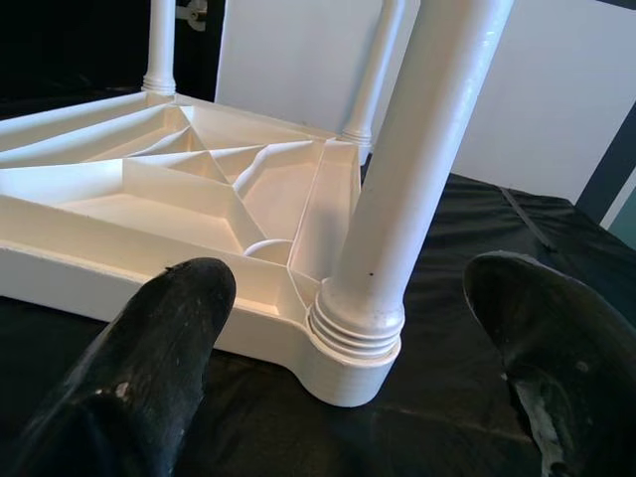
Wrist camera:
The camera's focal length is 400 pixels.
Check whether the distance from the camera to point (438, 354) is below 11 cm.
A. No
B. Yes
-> A.
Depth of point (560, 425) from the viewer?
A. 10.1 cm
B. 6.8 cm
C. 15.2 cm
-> B.
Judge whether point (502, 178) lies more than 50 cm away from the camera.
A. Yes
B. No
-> A.
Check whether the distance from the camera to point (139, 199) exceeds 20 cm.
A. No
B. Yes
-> B.
